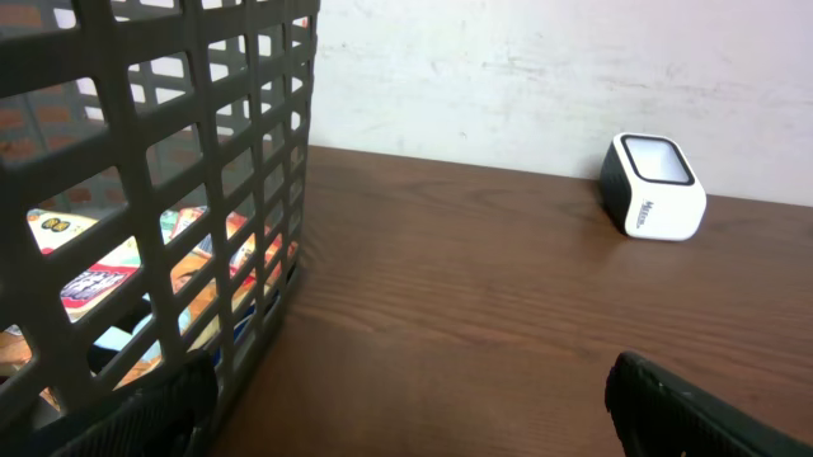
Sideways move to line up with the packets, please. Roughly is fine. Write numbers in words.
Left by nineteen centimetres.
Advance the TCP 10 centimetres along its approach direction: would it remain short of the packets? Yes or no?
Yes.
